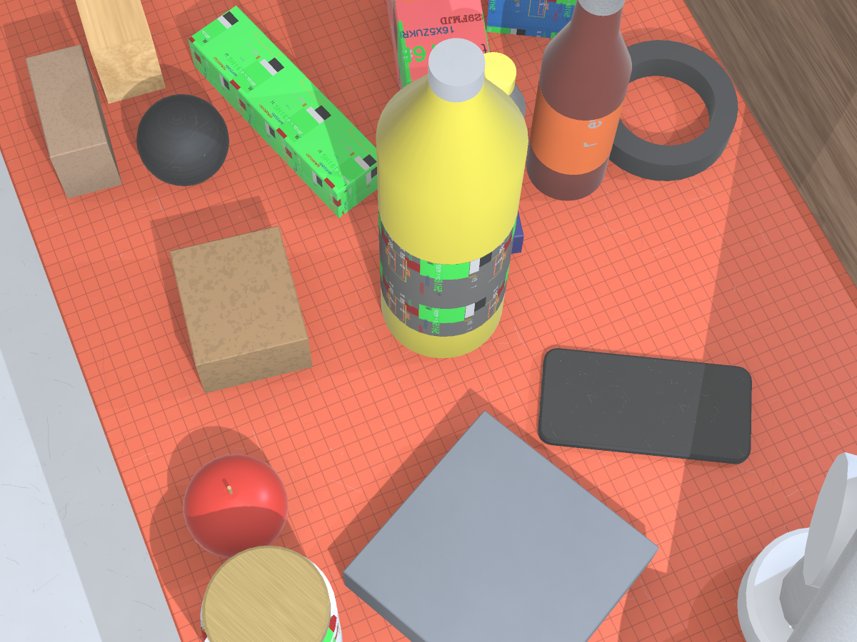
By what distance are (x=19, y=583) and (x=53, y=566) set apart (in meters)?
0.04

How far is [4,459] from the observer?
1835 millimetres

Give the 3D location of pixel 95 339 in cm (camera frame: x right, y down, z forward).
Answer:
(-23.7, 1.3, 104.3)

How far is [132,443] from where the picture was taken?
101.3cm

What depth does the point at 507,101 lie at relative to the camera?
32.74 inches

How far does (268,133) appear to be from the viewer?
108.8 cm

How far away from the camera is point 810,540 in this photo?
83.0cm

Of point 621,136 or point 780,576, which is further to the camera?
point 621,136

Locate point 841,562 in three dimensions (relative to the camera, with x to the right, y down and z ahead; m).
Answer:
(0.201, 0.117, 0.712)

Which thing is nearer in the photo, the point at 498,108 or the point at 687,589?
the point at 498,108

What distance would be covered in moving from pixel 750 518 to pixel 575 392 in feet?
0.48

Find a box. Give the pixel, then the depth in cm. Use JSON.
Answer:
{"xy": [241, 309], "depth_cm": 99.5}

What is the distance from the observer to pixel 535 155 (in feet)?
3.49

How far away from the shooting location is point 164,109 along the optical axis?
1044mm

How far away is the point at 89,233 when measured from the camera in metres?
1.08

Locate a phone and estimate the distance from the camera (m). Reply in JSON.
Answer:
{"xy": [645, 406], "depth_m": 1.021}

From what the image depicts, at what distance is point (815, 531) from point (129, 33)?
59.2 centimetres

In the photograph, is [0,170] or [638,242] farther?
[0,170]

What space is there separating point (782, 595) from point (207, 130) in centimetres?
50.5
